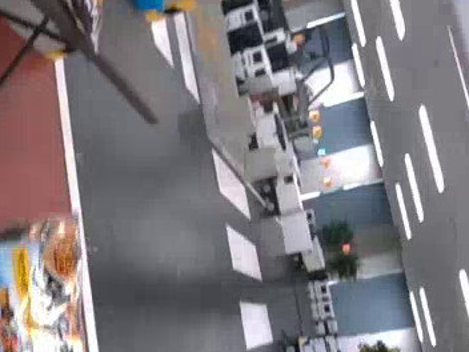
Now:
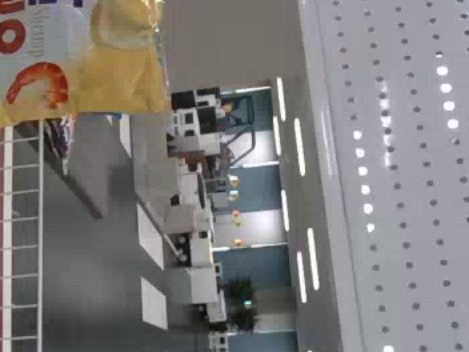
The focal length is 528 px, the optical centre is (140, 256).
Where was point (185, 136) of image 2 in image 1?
[256, 77]
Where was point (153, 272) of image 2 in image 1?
[239, 222]
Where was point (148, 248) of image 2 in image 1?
[231, 197]
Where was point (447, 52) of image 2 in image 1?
out of view
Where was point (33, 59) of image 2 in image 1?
out of view
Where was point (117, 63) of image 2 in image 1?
out of view
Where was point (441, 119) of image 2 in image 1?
out of view
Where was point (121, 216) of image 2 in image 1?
[197, 165]
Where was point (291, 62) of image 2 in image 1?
out of view
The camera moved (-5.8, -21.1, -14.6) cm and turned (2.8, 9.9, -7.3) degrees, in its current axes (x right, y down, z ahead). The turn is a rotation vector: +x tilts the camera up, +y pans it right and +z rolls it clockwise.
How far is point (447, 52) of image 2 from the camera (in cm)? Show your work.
Match in image 1: out of view, so can't triangulate
Depth ~ 43.2 cm
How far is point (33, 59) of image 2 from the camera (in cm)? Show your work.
Match in image 1: out of view, so can't triangulate
Depth ~ 39.2 cm
